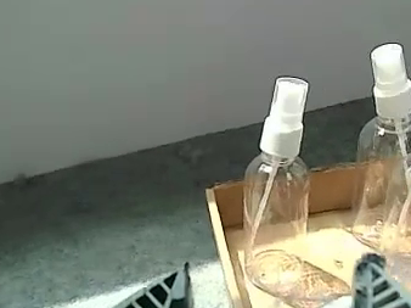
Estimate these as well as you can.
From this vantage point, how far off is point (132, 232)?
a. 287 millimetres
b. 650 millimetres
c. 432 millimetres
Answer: c.
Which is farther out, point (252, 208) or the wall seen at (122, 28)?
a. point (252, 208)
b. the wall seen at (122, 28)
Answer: b.
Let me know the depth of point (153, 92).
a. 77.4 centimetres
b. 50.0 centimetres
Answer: b.
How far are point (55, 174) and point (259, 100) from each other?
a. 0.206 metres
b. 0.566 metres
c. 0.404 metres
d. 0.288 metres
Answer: a.
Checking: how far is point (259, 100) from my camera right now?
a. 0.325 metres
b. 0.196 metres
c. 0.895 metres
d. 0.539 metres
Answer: d.
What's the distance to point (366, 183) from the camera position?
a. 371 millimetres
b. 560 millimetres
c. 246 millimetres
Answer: a.
